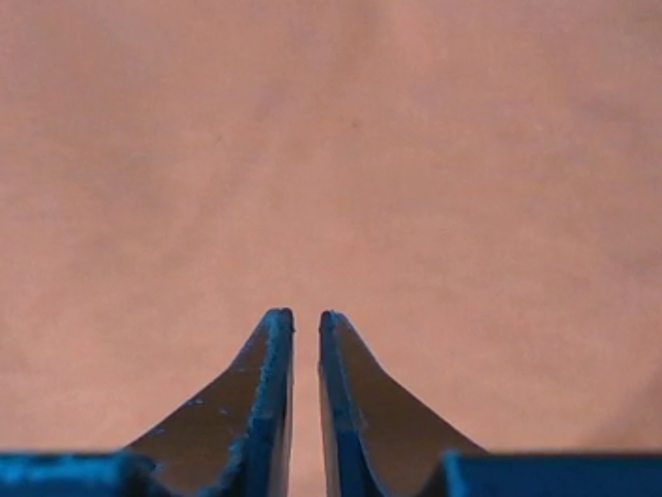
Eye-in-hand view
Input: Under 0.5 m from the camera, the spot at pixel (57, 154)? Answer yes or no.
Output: yes
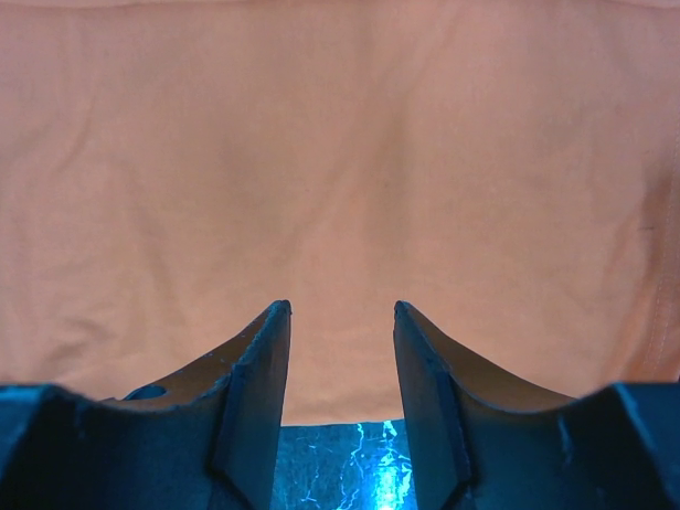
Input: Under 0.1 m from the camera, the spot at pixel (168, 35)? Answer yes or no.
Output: no
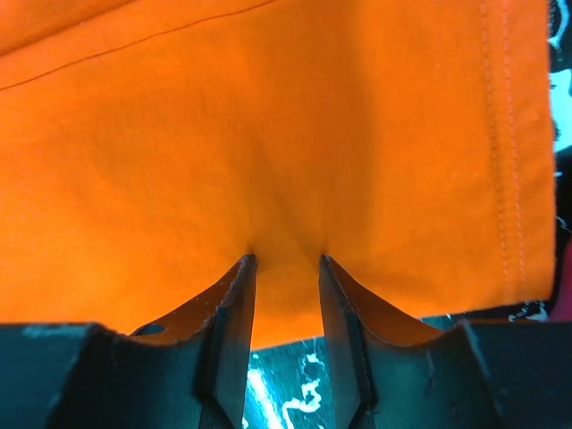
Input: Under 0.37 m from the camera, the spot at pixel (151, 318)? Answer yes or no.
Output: yes
